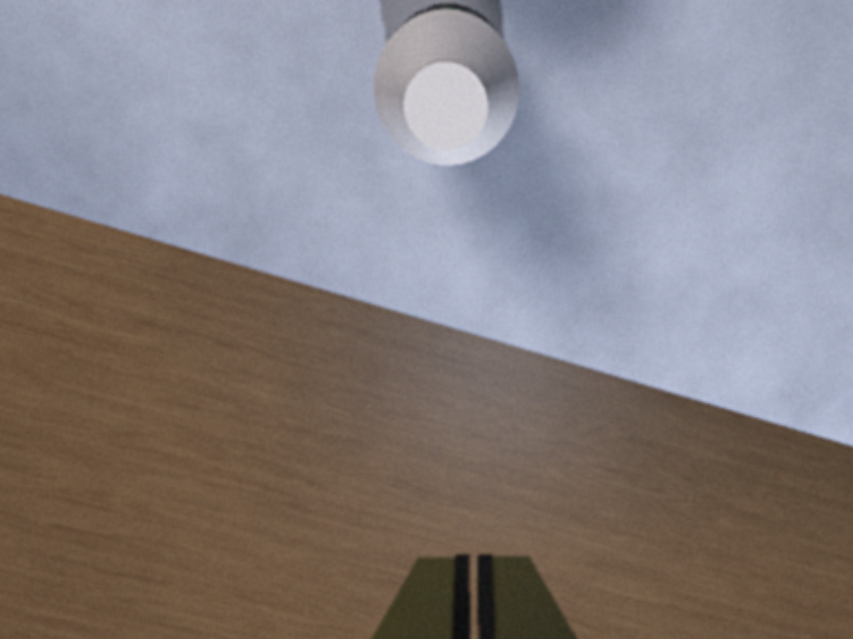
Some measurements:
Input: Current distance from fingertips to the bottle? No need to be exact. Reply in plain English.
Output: From the end effector fingertips to the bottle it is 27 centimetres.
